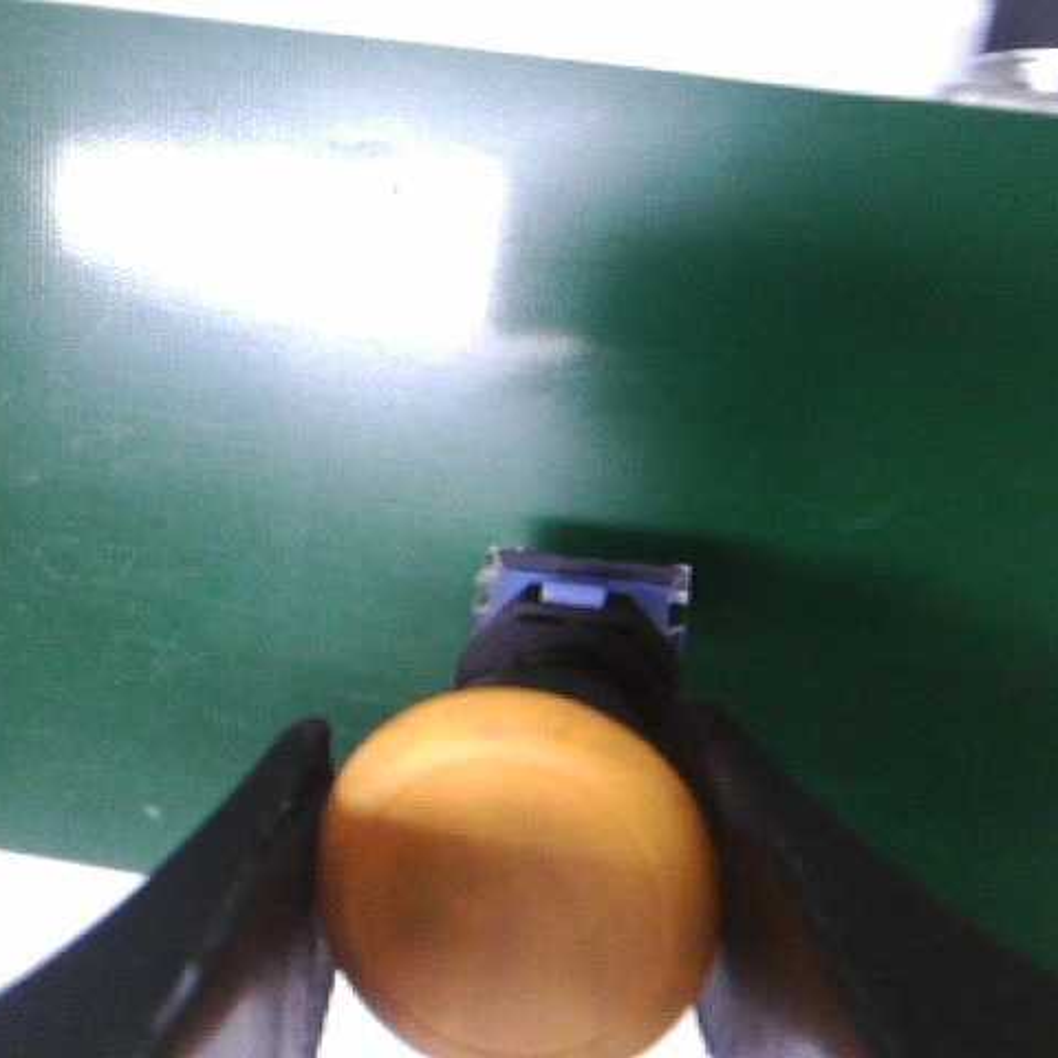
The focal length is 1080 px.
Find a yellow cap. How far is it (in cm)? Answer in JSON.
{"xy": [519, 876], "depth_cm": 8.8}
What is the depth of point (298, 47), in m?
0.170
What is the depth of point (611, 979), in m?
0.087
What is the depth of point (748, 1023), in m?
0.087
